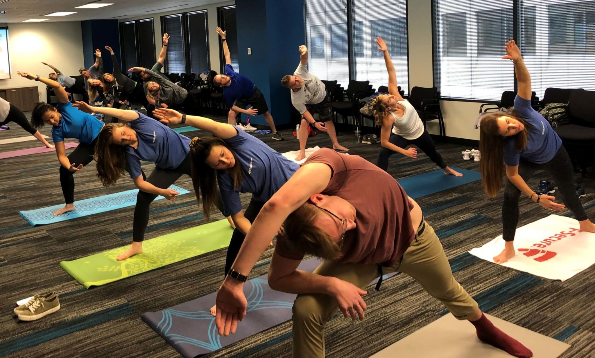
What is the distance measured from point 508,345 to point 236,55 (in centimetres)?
1065

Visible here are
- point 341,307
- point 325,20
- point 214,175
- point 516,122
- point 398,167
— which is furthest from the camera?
point 325,20

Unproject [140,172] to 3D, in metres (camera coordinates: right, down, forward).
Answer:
(-1.04, -0.04, 3.60)

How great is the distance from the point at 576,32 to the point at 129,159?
496 cm

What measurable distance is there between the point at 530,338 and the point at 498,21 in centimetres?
505

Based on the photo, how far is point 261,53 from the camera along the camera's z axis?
915cm

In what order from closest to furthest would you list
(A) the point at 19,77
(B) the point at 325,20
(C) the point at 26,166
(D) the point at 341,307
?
1. (D) the point at 341,307
2. (C) the point at 26,166
3. (B) the point at 325,20
4. (A) the point at 19,77

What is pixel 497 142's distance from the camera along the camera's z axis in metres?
3.02

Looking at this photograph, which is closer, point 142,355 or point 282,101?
point 142,355

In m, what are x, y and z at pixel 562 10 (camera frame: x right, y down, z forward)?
(2.92, -1.86, 5.96)

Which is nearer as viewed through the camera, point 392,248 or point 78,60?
point 392,248

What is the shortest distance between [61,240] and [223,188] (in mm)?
2323

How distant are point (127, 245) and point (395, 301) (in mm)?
2215

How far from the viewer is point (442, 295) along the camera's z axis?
6.71 feet

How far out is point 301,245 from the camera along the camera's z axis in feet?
4.71

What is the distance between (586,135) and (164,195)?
3.89 m

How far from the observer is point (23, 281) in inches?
141

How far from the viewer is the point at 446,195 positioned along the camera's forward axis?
496cm

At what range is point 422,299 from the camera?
2.99 m

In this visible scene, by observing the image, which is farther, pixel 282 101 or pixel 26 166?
pixel 282 101

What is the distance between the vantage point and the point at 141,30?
49.9 ft

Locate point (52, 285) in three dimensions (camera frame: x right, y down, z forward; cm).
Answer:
(-158, 69, 349)

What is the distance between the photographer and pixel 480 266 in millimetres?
3379
